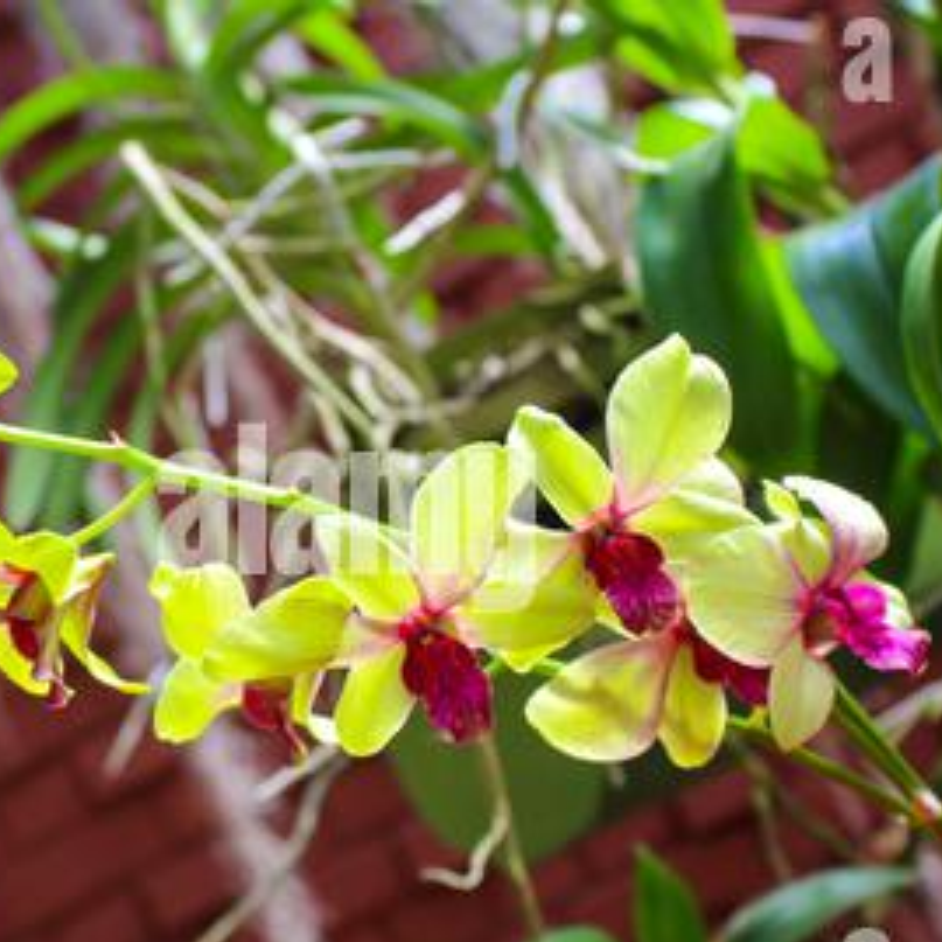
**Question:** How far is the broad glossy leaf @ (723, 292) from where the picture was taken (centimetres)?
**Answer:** 87.5 centimetres

